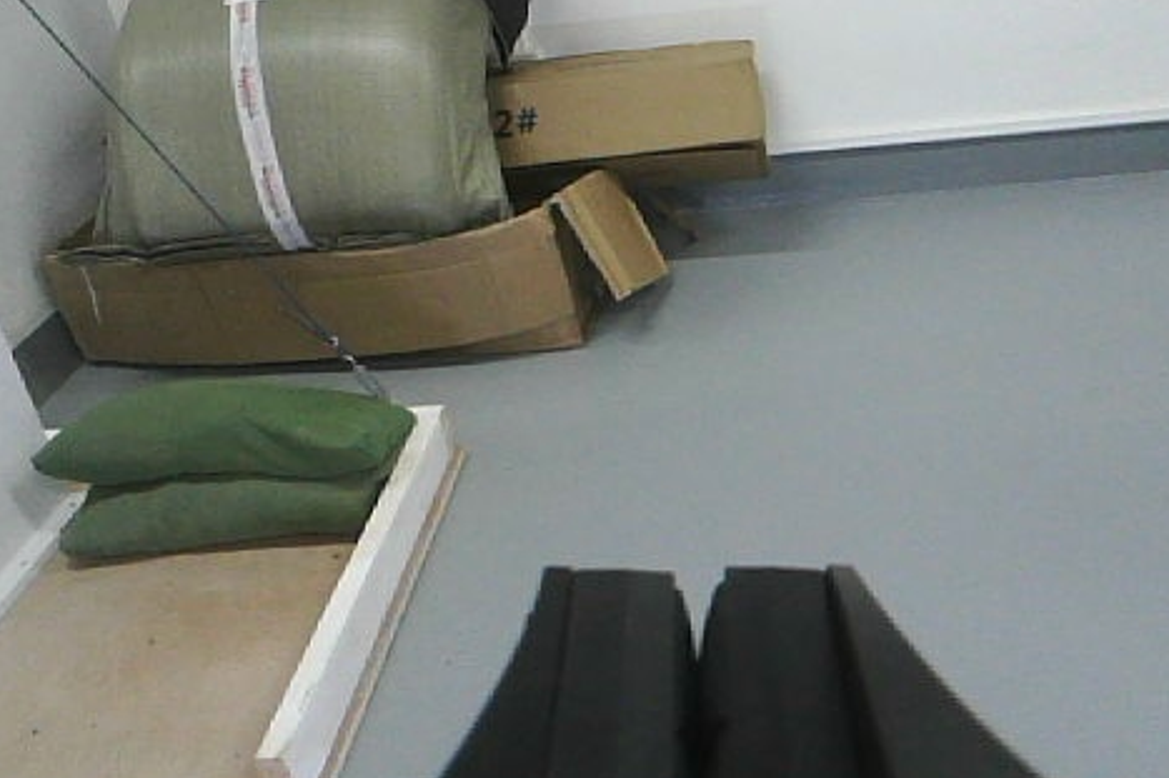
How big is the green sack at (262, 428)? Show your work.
Physical span ≈ 45.2 cm
Endpoints: (58, 434), (410, 425)
Span in pixels = √((410 − 58)² + (434 − 425)²) = 352 px
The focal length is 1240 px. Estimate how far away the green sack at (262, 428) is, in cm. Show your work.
Distance = focal length × physical span / span in pixels = 1240 × 45.2 / 352 = 159.2 cm
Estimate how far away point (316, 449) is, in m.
1.581
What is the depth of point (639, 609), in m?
0.126
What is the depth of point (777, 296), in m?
2.169
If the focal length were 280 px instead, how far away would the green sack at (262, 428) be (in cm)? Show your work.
Distance = focal length × physical span / span in pixels = 280 × 45.2 / 352 = 36.0 cm
